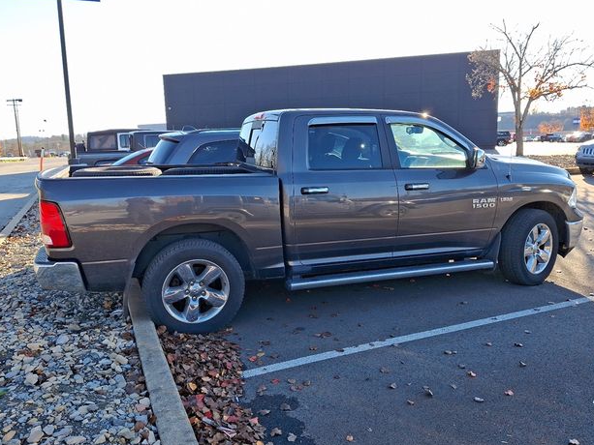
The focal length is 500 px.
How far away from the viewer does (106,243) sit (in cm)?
415

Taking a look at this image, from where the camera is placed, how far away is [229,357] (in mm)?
4024

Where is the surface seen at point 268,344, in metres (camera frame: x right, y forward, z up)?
(-0.24, 4.30, -1.06)

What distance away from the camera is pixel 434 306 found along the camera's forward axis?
5.09m

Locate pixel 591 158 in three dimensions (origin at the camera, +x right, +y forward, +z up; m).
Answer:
(9.33, 15.69, 2.04)

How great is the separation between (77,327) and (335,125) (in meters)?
3.02

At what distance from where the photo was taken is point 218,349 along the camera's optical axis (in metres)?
4.14

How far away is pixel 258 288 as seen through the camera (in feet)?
19.0

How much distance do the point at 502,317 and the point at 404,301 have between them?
3.20ft

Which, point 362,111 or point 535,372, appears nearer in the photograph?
point 535,372

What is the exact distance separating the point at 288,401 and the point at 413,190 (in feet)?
8.16

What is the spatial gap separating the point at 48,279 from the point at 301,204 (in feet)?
7.28

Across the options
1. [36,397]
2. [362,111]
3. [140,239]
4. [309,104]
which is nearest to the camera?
[36,397]

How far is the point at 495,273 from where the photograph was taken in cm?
618

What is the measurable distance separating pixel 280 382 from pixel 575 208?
4117 mm

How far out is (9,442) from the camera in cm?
271

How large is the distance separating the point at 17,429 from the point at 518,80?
65.8ft

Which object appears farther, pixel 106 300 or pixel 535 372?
pixel 106 300

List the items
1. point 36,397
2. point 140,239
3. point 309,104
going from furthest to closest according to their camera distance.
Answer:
point 309,104, point 140,239, point 36,397

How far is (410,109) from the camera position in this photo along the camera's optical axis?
31.6 meters

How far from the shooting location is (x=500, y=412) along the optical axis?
3.20 metres

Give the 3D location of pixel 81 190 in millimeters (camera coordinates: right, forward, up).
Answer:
(-1734, 4032, 262)

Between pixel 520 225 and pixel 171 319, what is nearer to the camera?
pixel 171 319
